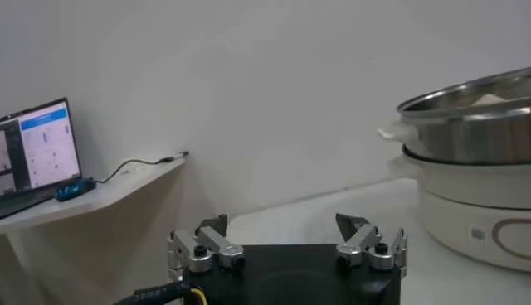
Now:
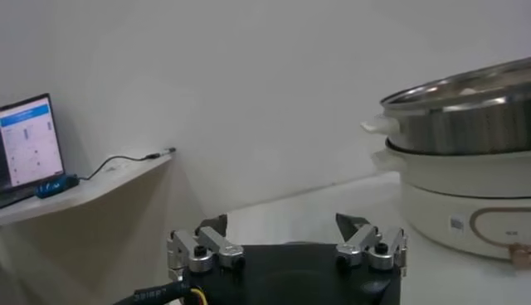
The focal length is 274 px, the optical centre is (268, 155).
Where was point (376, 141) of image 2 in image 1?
[390, 146]
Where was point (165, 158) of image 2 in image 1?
[179, 162]
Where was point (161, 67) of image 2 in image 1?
[175, 72]
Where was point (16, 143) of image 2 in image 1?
[35, 146]
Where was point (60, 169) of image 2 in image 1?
[76, 172]
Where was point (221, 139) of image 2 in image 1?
[233, 143]
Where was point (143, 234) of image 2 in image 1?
[156, 236]
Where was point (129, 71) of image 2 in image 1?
[144, 76]
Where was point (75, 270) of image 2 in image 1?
[89, 270]
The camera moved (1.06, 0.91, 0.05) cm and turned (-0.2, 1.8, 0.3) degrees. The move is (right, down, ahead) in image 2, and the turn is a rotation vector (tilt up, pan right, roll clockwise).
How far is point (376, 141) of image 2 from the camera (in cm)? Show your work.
In image 1: (390, 146)
Lens distortion: small
With the camera's turn undone = (390, 146) rotated by (0.2, -1.8, -0.3) degrees = (380, 145)
Shift in x = 380 − 376 = 4 px, too small to triangulate
Depth by eye ≈ 72.7 cm
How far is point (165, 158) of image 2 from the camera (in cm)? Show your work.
In image 1: (179, 162)
Lens distortion: small
With the camera's turn undone = (179, 162) rotated by (0.2, -1.8, -0.3) degrees = (169, 162)
Shift in x = 169 − 165 = 4 px, too small to triangulate
Depth by eye ≈ 74.6 cm
